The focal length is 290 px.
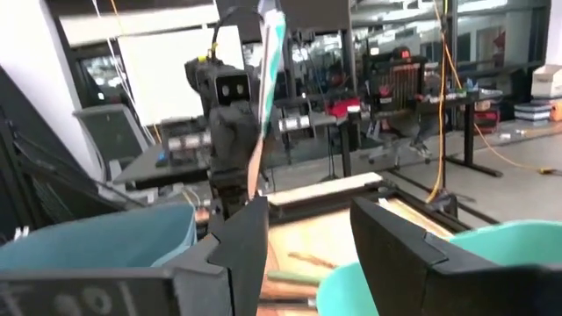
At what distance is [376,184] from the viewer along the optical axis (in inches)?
28.20

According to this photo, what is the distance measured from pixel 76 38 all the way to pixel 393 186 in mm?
3449

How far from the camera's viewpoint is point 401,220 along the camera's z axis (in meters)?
0.082

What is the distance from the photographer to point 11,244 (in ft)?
1.344

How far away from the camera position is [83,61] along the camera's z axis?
3000 millimetres

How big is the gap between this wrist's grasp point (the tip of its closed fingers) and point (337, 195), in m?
0.604

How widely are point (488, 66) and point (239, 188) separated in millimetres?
4719

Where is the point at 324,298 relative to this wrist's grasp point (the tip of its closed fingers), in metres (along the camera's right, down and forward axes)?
(0.023, 0.106, 0.141)

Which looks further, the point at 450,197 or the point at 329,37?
the point at 329,37

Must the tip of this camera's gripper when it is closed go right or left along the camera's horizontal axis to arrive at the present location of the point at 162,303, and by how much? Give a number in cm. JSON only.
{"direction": "left", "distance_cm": 2.7}

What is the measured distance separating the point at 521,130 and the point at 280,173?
10.562 feet

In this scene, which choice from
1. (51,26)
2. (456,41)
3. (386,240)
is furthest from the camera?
(456,41)

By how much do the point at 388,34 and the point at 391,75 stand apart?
5.812ft

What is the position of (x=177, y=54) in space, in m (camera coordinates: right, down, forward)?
(-1.100, -1.038, 2.861)

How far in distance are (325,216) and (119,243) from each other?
39.6 cm

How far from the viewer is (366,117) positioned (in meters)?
2.260

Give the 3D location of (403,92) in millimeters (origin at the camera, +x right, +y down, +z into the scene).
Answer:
(904, -502, 2194)

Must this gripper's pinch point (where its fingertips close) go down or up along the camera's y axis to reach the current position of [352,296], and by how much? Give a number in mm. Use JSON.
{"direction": "down", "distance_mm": 118}

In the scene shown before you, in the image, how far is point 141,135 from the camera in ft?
6.262

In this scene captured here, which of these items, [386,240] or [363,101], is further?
[363,101]

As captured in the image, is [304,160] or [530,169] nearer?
[530,169]

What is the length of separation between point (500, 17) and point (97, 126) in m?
4.968

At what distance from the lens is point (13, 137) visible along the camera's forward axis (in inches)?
18.65

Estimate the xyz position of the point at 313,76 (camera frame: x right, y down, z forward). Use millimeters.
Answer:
(334, -988, 3481)

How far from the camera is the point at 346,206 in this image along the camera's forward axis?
646 millimetres

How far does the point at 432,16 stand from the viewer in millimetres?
3585

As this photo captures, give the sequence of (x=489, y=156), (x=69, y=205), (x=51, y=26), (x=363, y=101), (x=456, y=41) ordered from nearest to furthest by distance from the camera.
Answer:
(x=69, y=205), (x=363, y=101), (x=51, y=26), (x=489, y=156), (x=456, y=41)
